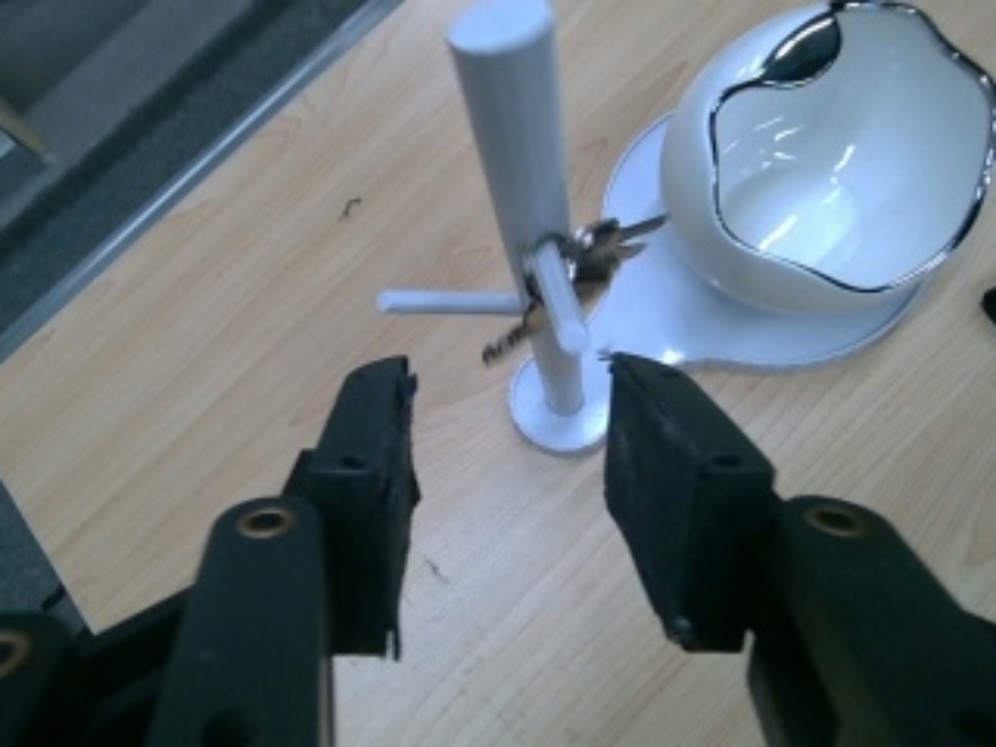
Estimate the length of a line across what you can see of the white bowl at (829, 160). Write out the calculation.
True size ≈ 13.6 cm
Opposite edges: (664, 157), (994, 157)
Apparent size = 994 − 664 = 330 px
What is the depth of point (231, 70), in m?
1.32
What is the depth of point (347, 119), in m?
0.46
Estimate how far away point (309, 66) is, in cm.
127.9
